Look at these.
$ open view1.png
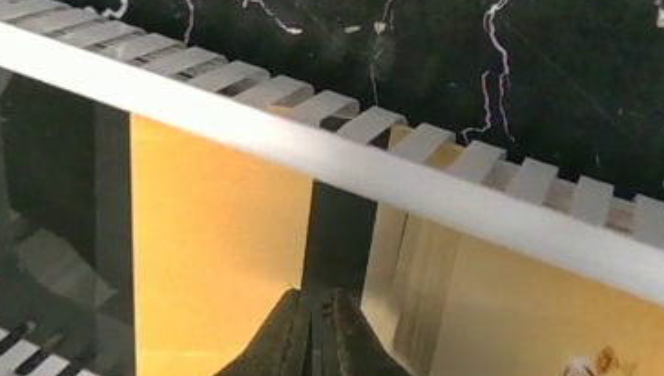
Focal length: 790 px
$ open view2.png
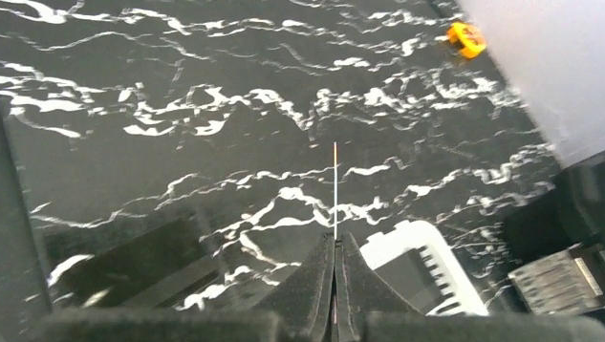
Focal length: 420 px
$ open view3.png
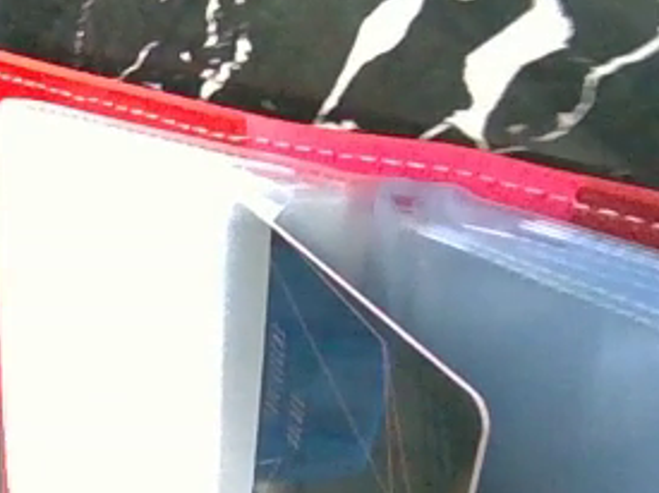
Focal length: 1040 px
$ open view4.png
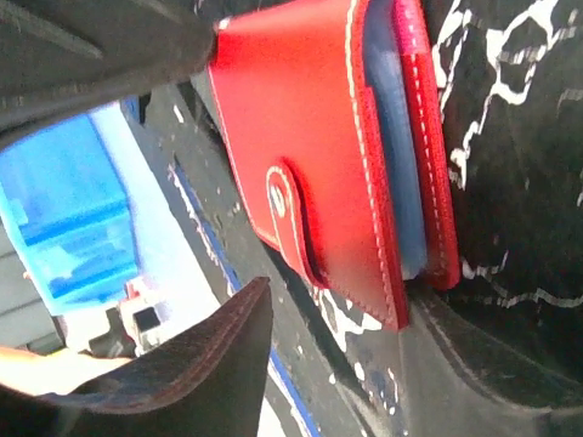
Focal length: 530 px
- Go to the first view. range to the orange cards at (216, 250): 16.1 centimeters
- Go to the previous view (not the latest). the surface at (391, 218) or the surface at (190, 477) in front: The surface at (391, 218)
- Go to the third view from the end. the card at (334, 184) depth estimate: 39.7 centimeters
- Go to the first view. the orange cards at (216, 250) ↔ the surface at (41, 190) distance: 4.6 centimeters
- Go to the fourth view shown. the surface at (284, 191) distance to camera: 15.8 centimeters
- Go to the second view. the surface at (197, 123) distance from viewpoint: 36.2 centimeters
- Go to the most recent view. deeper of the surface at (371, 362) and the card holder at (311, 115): The surface at (371, 362)
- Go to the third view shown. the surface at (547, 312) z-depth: 12.6 centimeters
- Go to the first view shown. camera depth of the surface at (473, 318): 13.3 centimeters
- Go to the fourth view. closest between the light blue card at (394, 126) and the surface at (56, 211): The light blue card at (394, 126)
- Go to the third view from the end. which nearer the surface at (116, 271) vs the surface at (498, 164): The surface at (116, 271)
